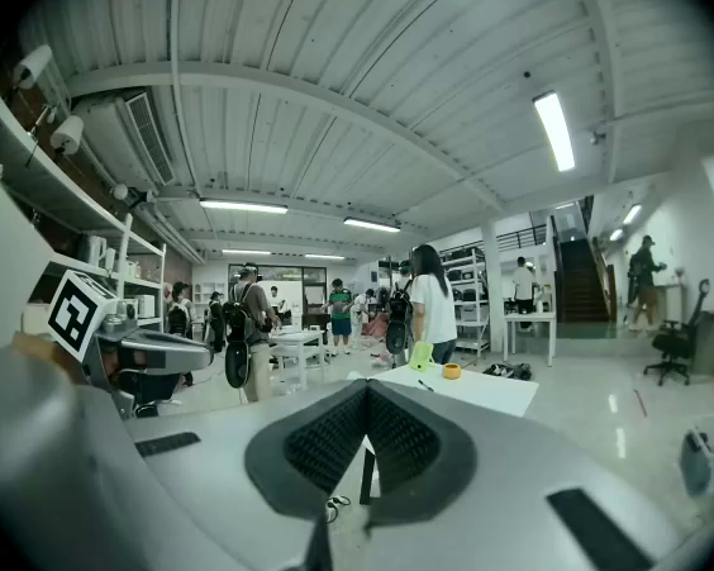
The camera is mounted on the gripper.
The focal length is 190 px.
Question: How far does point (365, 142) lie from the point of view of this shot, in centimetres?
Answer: 186.2 cm

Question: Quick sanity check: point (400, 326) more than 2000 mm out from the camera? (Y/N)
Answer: Y

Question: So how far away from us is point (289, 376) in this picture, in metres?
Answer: 2.776 m

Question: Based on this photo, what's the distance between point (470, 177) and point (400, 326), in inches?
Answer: 85.6 in

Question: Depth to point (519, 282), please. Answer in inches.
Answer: 123.4 in

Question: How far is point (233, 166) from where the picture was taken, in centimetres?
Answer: 201.4 cm

